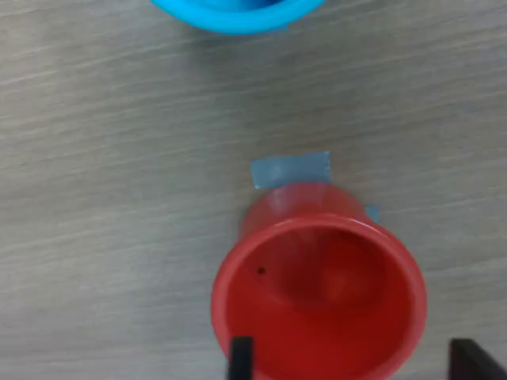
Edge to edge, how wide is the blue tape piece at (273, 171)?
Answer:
1.5cm
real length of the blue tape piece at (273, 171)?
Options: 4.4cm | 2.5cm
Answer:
4.4cm
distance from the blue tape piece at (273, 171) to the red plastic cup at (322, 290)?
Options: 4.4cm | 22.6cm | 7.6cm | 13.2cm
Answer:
7.6cm
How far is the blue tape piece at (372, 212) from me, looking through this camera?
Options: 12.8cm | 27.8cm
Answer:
27.8cm
